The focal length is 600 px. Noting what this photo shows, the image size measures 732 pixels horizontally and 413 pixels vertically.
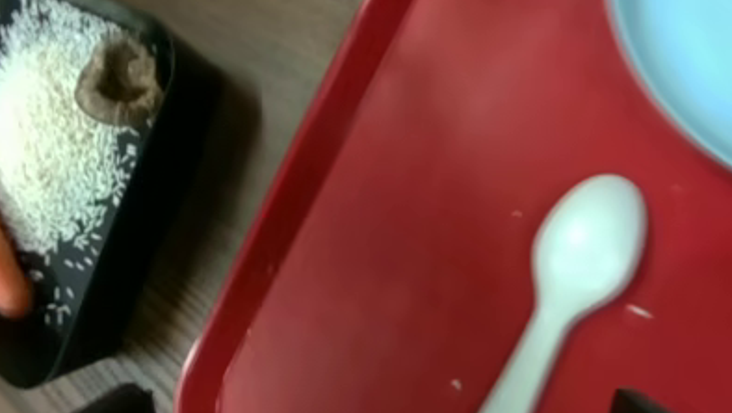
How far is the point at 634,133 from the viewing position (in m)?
0.221

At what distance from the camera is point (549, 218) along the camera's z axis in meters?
0.227

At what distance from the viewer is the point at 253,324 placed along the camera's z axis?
0.279m

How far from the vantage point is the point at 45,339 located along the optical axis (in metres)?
0.326

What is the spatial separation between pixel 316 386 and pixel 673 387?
140 mm

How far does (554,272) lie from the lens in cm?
22.2

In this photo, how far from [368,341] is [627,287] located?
0.343ft

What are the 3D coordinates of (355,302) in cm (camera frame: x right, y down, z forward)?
(-0.4, 4.1, 26.0)

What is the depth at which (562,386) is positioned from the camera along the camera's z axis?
223 millimetres

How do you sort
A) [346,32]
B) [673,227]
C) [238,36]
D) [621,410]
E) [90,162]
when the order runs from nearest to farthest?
[621,410] < [673,227] < [346,32] < [238,36] < [90,162]

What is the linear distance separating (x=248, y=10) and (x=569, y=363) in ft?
0.720

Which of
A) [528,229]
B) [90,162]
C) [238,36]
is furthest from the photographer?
[90,162]

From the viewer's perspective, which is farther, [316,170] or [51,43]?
[51,43]

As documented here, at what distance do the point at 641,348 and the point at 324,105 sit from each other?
0.156m

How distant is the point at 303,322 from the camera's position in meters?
0.268

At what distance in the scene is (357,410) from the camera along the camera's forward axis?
10.03 inches

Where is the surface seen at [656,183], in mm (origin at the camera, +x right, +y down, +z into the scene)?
(106, -8, 216)

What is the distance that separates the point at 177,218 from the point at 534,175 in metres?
0.176

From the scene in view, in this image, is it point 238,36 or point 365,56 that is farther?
point 238,36

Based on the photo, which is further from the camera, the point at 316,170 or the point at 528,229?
the point at 316,170

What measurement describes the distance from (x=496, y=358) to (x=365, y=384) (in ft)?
0.188

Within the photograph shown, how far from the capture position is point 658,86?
0.204 metres

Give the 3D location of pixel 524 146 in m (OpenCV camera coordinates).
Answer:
(0.063, -0.024, 0.237)
